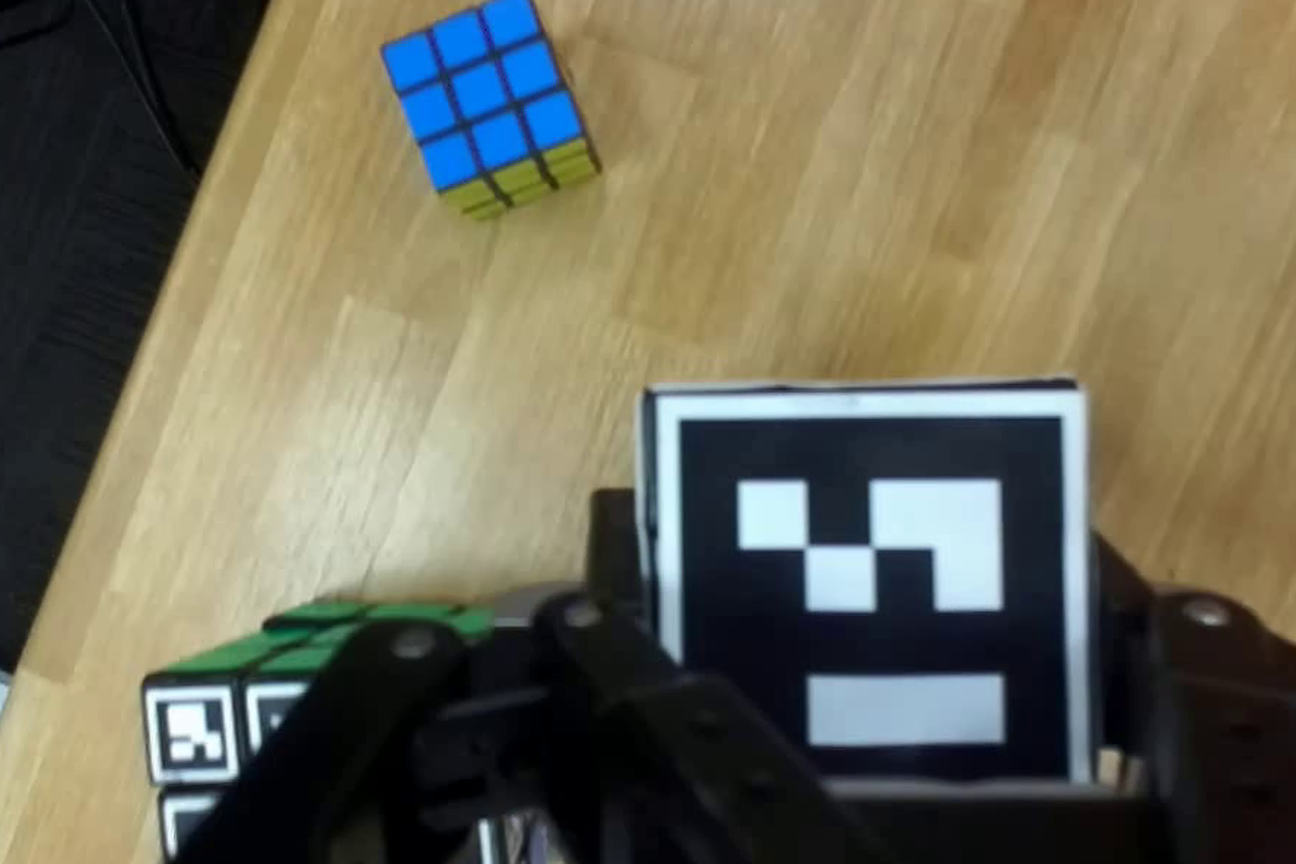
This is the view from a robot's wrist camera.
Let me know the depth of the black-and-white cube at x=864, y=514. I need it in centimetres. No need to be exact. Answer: 13 centimetres
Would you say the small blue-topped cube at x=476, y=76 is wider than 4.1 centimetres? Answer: no
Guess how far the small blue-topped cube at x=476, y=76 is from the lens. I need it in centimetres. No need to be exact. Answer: 19 centimetres
